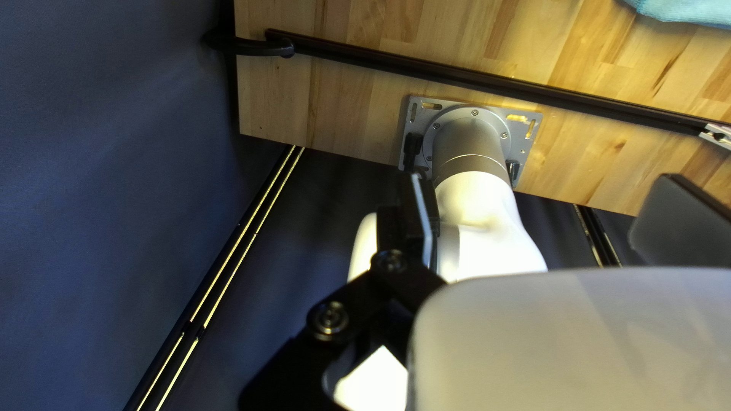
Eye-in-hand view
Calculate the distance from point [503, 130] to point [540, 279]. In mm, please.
Straight line: 492 mm.

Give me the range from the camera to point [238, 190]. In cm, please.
Maybe 76.2 cm.

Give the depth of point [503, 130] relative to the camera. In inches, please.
The camera is 21.1 in from point [503, 130].

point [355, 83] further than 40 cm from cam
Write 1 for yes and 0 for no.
1

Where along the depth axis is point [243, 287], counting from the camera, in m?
Approximately 0.729 m.

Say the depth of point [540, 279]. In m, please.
Its depth is about 0.078 m.

